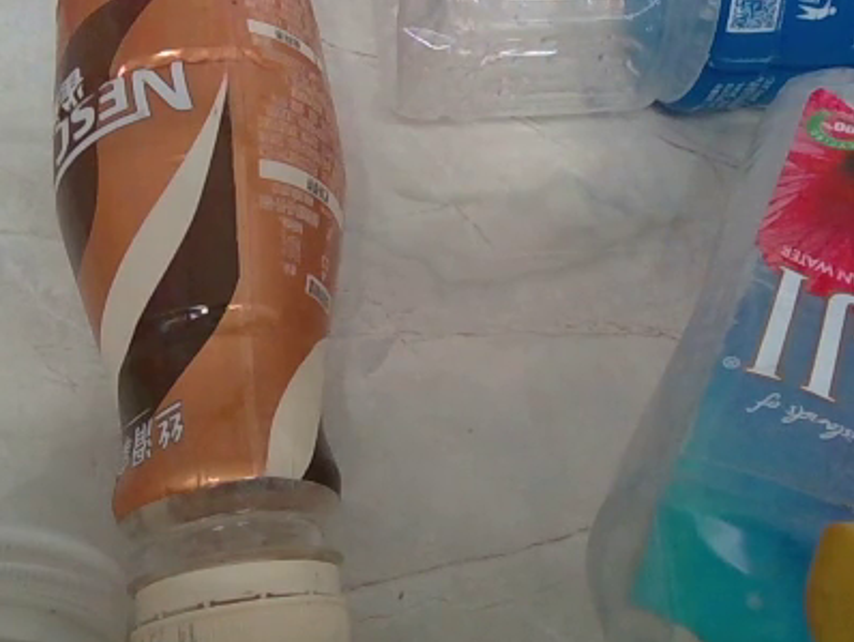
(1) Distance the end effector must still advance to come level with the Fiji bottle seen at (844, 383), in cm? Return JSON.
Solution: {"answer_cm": 3.0}
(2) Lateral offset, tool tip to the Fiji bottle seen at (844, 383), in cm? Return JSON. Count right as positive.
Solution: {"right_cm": 6.5}
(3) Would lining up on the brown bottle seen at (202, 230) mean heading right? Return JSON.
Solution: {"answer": false}
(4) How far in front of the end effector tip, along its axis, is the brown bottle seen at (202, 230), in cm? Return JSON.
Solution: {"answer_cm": 5.9}
